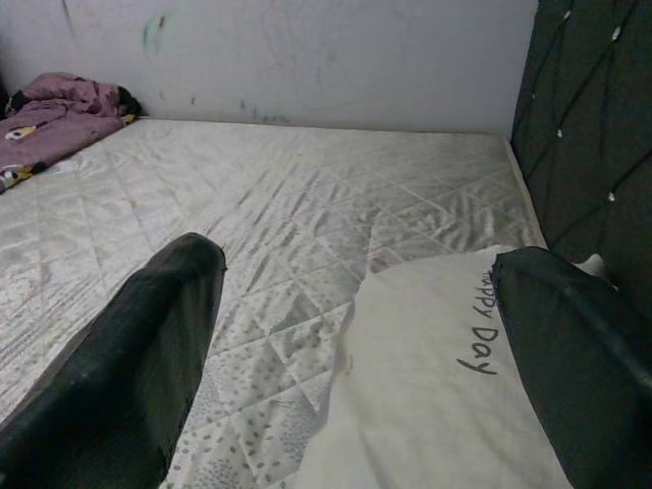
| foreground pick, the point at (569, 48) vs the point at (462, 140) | point at (569, 48) |
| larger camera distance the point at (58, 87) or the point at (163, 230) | point at (58, 87) |
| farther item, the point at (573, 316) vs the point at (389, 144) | point at (389, 144) |
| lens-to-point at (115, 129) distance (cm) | 138.7 |
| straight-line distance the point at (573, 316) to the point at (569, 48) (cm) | 87.4 |
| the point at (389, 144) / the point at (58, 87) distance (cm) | 118.7 |
